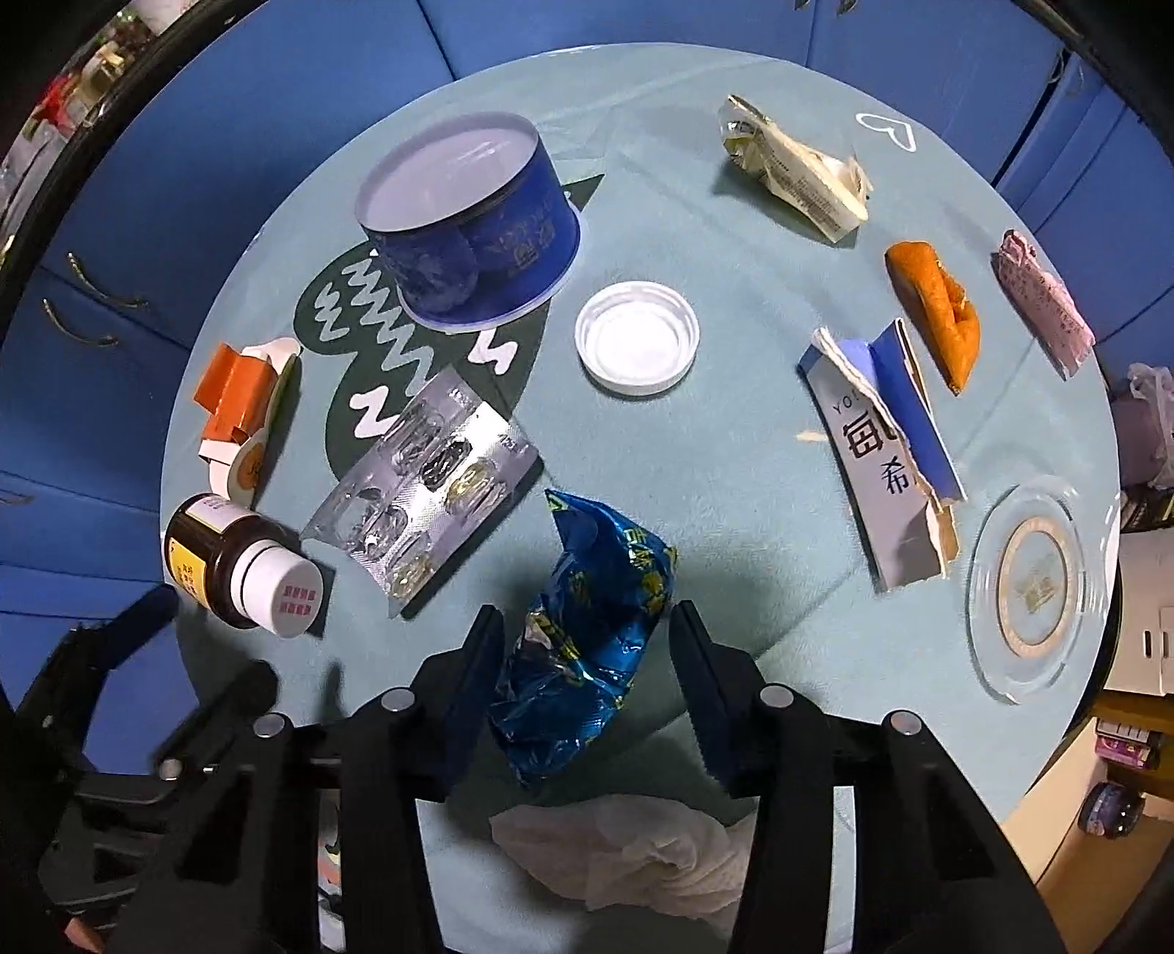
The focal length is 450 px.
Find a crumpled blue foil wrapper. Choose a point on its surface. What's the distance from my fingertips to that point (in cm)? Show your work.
Where the fingertips would meet: pixel (590, 622), depth ≈ 12.9 cm
Crumpled blue foil wrapper: pixel (587, 630), depth ≈ 11.2 cm
Ahead = object depth − fingertip depth = 11.2 − 12.9 = -1.7 cm
Right of the fingertips ≈ -0.1 cm
Down from the fingertips ≈ -0.3 cm
Distance = √(ahead² + right² + down²) = √((-1.7)² + (-0.1)² + (-0.3)²) = 1.7 cm
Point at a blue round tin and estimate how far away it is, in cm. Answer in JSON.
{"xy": [469, 219], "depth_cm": 11.6}
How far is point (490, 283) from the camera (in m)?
0.143
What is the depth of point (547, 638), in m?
0.112
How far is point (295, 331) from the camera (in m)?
0.182
